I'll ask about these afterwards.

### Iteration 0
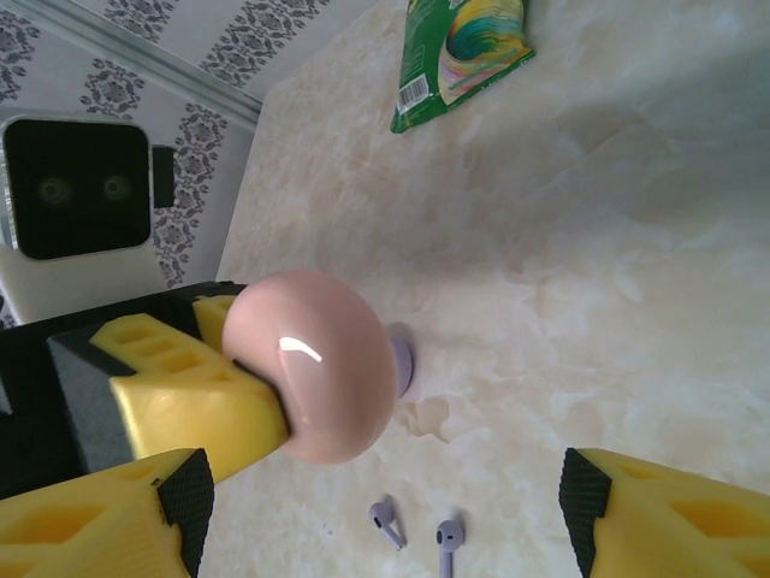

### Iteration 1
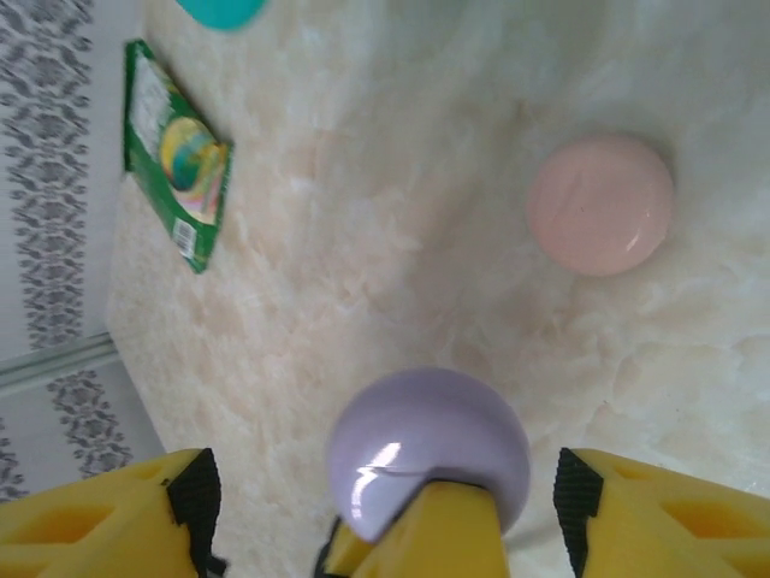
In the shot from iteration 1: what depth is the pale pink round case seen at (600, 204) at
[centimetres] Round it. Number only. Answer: 16
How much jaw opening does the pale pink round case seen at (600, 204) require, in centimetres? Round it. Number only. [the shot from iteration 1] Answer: 5
